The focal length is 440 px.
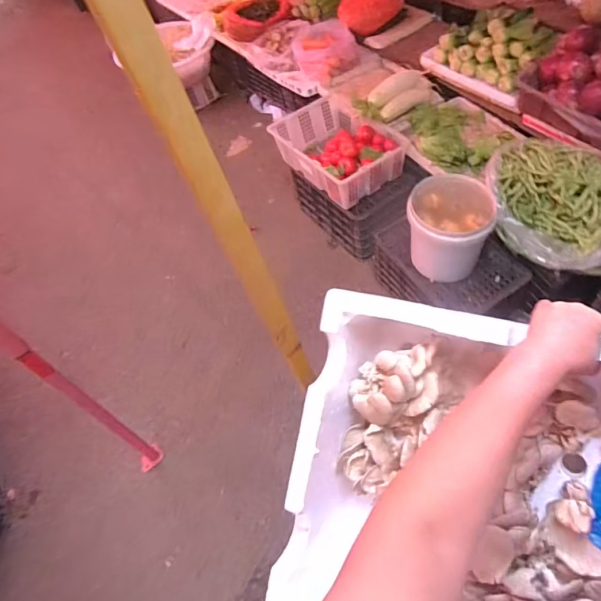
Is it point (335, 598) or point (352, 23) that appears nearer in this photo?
point (335, 598)

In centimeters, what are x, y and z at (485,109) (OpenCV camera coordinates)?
(73.6, -76.2, 155.9)

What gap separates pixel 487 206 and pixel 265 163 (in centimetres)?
131.1

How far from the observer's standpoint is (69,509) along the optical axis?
159.8cm

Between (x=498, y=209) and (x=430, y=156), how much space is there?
1.156 feet

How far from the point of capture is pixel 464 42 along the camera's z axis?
1.580m

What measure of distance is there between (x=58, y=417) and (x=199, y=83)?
5.859 ft

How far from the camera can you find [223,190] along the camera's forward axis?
561mm

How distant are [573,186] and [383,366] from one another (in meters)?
1.004

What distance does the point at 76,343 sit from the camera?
1863mm

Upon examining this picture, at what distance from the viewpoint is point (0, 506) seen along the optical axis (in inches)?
63.74

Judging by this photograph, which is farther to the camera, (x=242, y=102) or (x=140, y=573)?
(x=242, y=102)

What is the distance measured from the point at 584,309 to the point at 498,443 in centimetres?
19.0

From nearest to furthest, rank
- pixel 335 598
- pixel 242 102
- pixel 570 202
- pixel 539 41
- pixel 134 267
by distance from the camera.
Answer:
pixel 335 598 < pixel 570 202 < pixel 539 41 < pixel 134 267 < pixel 242 102

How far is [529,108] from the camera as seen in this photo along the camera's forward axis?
1411 mm

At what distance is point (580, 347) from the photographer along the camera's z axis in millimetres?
398

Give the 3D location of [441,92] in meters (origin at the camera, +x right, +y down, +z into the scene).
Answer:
(0.603, -0.891, 1.696)

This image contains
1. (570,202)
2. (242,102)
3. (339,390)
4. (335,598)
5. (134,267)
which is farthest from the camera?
(242,102)

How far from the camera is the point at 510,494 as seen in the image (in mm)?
522

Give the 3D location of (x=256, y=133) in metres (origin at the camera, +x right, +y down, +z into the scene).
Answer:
(-0.221, -0.928, 2.386)

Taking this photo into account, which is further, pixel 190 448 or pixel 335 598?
pixel 190 448

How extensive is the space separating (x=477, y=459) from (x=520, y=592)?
0.939 feet

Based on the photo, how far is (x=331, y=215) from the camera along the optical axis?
1764mm
